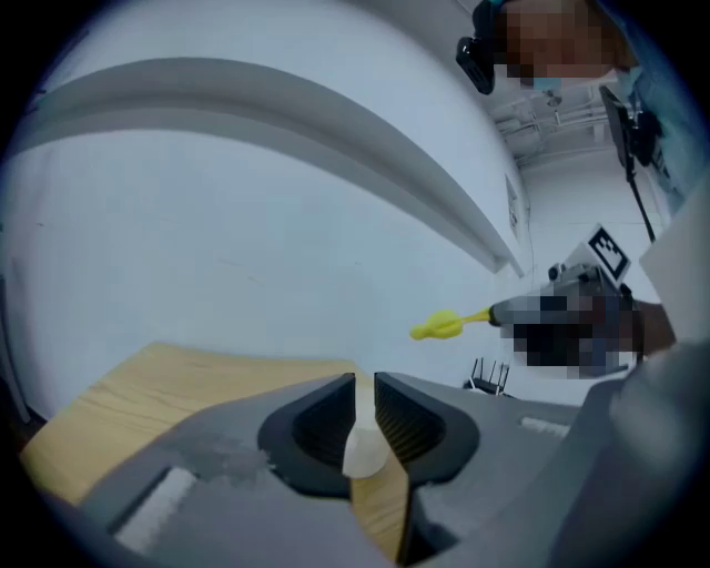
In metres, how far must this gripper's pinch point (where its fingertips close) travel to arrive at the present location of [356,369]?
0.413

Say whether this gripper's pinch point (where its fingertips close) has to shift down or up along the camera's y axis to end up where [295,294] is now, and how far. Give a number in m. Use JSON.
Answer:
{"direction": "up", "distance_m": 0.034}

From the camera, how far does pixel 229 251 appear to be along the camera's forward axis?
363 mm

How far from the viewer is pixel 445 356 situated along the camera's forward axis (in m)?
0.894

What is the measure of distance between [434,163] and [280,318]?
73.9cm

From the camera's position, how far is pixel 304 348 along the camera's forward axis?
483mm

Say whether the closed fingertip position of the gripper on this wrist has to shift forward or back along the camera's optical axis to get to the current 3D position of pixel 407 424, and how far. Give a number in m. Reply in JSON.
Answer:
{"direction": "back", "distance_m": 0.041}

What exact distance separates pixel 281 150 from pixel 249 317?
490 millimetres

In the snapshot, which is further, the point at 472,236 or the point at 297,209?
the point at 472,236

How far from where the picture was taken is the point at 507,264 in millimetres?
1158

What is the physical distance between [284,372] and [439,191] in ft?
2.948

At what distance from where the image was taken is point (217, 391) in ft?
0.739

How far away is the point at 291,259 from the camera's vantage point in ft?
1.461

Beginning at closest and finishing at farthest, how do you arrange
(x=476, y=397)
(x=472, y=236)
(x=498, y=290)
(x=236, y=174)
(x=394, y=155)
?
1. (x=476, y=397)
2. (x=236, y=174)
3. (x=394, y=155)
4. (x=472, y=236)
5. (x=498, y=290)

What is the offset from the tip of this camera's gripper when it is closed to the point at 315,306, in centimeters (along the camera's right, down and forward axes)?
(-13.1, 0.3, 38.2)

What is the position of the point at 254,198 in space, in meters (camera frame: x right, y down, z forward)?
(-0.272, -0.241, 0.377)

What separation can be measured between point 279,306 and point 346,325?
0.224m

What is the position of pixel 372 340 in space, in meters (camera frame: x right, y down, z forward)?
(0.058, 0.194, 0.606)

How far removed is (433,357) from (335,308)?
0.645m

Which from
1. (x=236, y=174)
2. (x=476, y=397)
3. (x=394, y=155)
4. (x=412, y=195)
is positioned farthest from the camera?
(x=412, y=195)

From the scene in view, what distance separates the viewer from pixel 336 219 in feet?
1.634

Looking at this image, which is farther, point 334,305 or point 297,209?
point 334,305

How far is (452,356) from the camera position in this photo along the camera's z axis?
937mm

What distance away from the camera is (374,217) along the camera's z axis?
1.859ft

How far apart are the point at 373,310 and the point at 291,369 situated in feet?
1.096

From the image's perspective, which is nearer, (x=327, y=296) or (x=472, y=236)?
(x=327, y=296)

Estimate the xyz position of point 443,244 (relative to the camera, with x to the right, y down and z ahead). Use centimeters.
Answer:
(43.8, -22.0, 78.2)
